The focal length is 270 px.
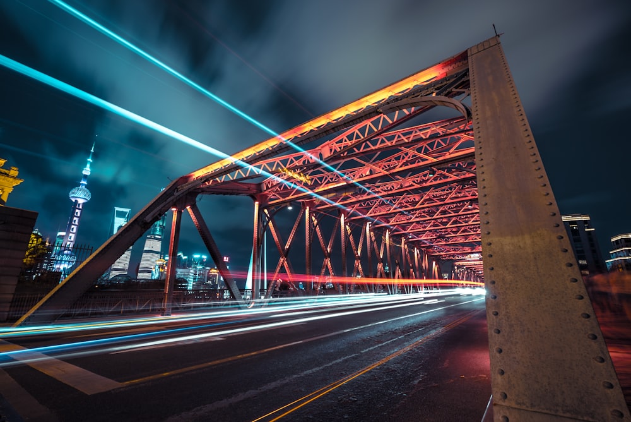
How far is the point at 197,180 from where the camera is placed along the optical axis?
51.1ft

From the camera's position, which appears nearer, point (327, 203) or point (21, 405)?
point (21, 405)

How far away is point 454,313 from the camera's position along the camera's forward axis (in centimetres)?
1642

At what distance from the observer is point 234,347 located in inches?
270

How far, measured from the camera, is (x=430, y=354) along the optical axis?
20.7 ft

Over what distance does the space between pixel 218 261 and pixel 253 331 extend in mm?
8451

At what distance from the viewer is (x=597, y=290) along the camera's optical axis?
7867mm

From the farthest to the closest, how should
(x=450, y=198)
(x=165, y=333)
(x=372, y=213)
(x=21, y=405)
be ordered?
(x=372, y=213)
(x=450, y=198)
(x=165, y=333)
(x=21, y=405)

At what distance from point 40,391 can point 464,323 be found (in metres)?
13.4

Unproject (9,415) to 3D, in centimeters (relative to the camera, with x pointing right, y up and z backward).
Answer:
(-363, -242, -315)

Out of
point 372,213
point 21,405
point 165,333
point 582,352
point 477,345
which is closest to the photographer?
point 582,352

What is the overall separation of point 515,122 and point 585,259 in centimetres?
10483

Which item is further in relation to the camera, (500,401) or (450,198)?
(450,198)

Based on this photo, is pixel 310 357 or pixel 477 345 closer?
pixel 310 357

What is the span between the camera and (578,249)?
7381 cm

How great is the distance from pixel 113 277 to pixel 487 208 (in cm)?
2314

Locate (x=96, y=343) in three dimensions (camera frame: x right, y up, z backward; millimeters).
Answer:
(-6042, -3643, -7320)

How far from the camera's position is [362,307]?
19797 mm

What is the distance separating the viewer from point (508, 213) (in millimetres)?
2637

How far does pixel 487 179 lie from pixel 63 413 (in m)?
5.81

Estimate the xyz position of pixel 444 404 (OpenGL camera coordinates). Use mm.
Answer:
(1774, -2659, -3652)

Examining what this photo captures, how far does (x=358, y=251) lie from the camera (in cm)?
2900

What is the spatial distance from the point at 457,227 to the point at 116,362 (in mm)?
38824
